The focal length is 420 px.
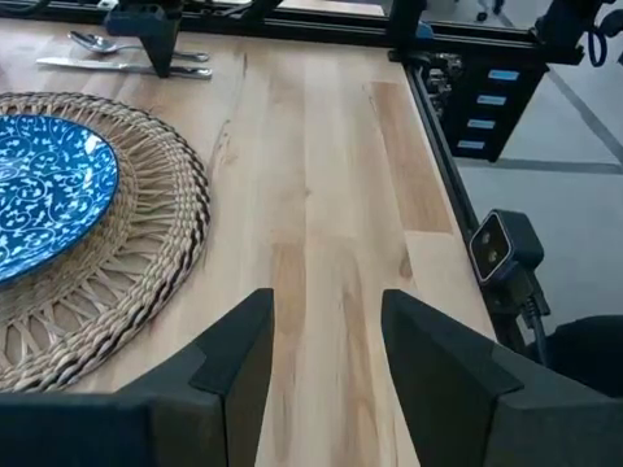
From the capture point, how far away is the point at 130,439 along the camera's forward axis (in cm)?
3.5

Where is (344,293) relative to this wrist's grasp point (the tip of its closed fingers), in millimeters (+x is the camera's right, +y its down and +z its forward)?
(22, 28, 224)

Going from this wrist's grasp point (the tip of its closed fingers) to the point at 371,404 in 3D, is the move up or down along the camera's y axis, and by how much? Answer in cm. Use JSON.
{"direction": "down", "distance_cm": 9.1}

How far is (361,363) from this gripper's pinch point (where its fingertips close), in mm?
200

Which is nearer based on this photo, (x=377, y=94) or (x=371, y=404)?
(x=371, y=404)

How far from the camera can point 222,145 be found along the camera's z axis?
452 mm

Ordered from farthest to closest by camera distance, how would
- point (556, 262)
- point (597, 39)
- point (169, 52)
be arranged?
point (556, 262) → point (597, 39) → point (169, 52)

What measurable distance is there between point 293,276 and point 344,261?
47 millimetres

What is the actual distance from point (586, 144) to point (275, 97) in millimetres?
2462

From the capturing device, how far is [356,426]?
0.865 ft

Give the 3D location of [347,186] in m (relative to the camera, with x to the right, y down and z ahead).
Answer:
(0.035, -0.048, 0.430)

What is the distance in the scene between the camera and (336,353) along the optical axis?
0.976 ft

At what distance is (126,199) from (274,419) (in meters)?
0.232

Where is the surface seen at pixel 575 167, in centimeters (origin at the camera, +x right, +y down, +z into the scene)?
(134.9, -33.5, 221.5)

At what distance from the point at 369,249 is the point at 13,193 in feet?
1.027

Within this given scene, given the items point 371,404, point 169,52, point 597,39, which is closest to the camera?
point 371,404

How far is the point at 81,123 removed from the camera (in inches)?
17.45

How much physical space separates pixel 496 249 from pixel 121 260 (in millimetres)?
296

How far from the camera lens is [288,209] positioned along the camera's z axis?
1.294 ft

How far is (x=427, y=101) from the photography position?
57.4 centimetres

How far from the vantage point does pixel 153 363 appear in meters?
0.274

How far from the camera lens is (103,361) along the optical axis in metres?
0.270

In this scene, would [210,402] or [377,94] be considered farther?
[377,94]

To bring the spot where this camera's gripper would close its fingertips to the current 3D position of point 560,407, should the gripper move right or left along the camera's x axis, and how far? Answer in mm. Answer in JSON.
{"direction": "right", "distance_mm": 24}

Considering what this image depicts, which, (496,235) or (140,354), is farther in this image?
(496,235)

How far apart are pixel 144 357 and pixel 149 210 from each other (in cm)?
13.9

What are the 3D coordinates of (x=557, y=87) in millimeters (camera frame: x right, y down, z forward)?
(1656, -985, 2917)
